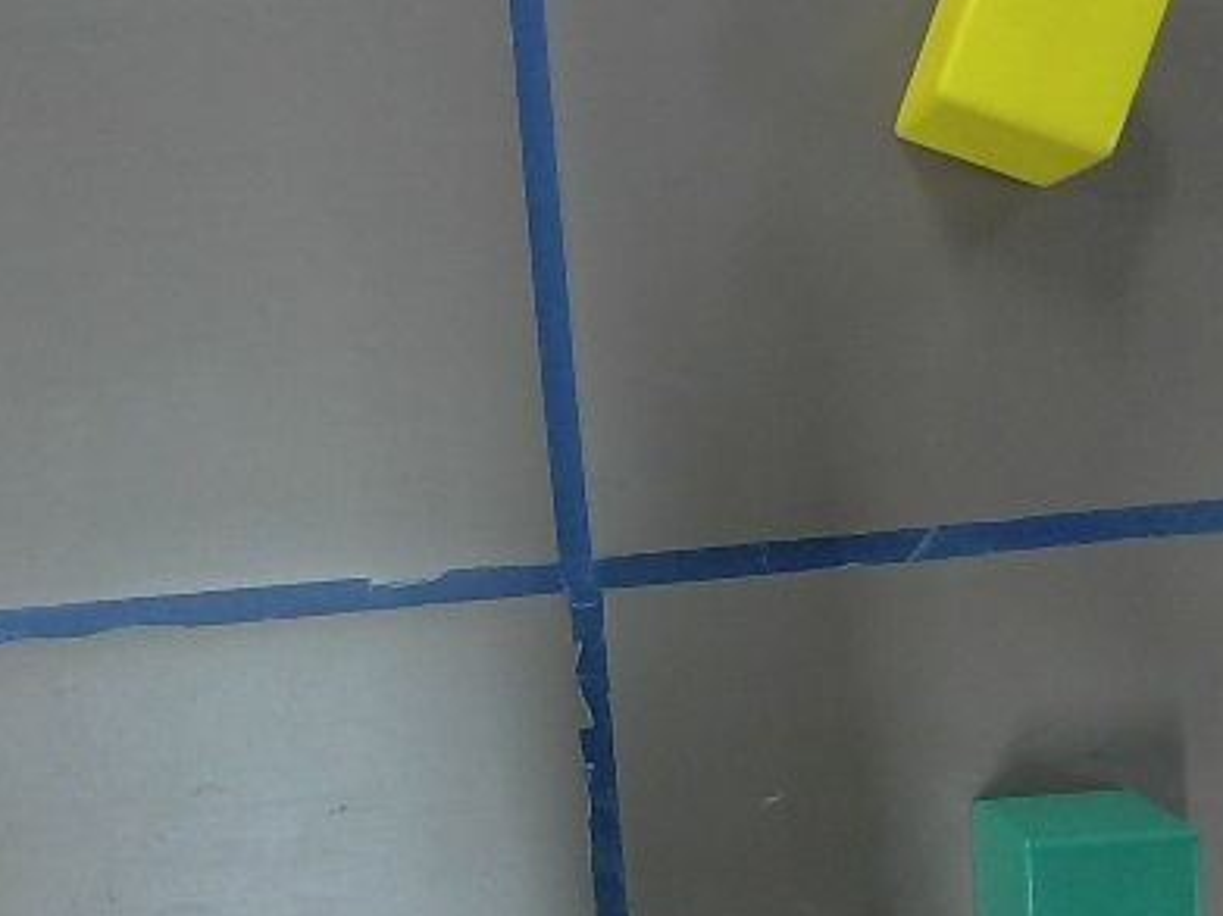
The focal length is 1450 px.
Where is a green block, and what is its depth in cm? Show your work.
Position in the image: (1086, 876)
Edge pixels: (980, 907), (1199, 894)
Size in the image = √((1199 - 980)² + (907 - 894)²) = 219 px
Physical size ≈ 6.0 cm
Depth = focal length × physical size / size in the image = 1450 × 6.0 / 219 = 39.7 cm
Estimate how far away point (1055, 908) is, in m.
0.396
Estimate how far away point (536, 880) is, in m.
0.444
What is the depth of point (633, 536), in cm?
43.4
